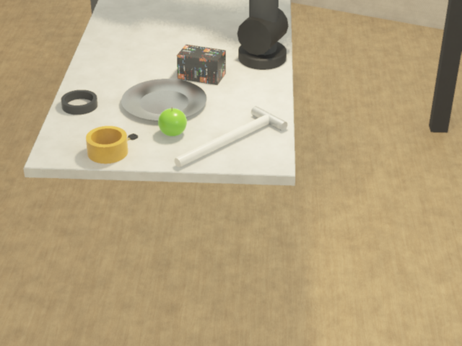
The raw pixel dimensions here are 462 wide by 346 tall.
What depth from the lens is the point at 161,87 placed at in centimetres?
238.5

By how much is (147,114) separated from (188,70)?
231mm

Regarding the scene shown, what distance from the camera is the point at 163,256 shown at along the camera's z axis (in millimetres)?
3140

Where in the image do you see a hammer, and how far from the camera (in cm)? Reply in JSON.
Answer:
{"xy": [233, 135], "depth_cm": 215.0}

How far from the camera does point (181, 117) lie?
2.154m

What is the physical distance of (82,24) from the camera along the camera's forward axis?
4820 millimetres

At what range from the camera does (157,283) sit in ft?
9.905

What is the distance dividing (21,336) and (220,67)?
3.721 ft

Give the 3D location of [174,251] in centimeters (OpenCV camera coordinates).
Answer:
(-21.0, 29.3, 316.5)

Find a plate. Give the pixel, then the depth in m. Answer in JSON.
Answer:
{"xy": [163, 97], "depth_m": 2.345}

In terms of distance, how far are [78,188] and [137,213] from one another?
0.309 meters

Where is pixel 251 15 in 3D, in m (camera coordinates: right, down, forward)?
(0.059, -0.452, 2.446)

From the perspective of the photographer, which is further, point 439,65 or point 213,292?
point 439,65

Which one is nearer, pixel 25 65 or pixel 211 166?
pixel 211 166

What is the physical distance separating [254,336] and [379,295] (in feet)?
1.584

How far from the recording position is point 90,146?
206.8cm

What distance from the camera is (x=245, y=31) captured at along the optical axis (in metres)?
2.454

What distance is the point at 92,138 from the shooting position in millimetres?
2106

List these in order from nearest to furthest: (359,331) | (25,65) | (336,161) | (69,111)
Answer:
(69,111) → (359,331) → (336,161) → (25,65)
